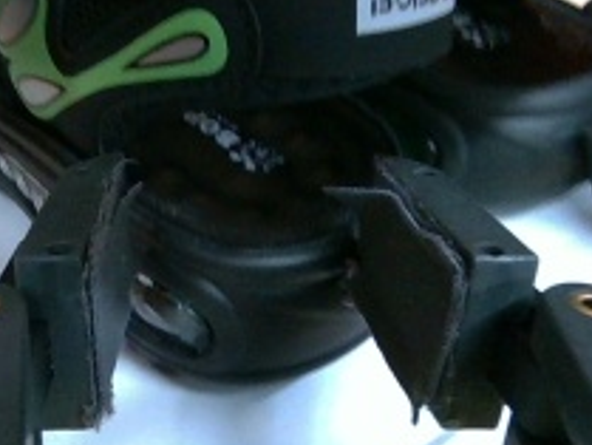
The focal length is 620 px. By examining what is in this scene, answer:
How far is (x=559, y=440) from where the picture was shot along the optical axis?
0.245ft

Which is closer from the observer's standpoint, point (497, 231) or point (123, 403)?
point (497, 231)

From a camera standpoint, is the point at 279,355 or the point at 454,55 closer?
the point at 279,355

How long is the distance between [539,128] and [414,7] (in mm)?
58

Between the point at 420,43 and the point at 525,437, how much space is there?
0.197 feet

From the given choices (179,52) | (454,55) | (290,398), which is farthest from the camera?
(454,55)

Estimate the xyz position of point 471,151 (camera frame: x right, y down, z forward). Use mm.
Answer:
(38, -16, 142)

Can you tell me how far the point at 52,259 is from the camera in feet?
0.23

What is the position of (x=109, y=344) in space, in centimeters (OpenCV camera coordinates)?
(-2.6, 1.7, 8.1)

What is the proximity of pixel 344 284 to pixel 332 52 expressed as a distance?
38 mm

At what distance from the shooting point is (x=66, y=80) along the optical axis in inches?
4.33

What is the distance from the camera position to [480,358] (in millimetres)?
82

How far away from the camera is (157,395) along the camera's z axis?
0.12 m

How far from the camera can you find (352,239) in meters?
0.10

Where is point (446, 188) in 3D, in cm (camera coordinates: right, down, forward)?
(2.1, -0.5, 9.3)

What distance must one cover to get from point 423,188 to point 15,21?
8.2 centimetres

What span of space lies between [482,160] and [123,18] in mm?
84

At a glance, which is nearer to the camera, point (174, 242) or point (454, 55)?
point (174, 242)

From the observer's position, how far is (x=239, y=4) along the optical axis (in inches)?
3.71

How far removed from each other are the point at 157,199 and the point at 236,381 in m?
0.04

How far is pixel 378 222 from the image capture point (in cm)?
9.5

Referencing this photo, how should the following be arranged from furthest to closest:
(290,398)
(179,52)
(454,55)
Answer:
(454,55)
(290,398)
(179,52)

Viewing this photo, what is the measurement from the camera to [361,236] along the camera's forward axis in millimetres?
101
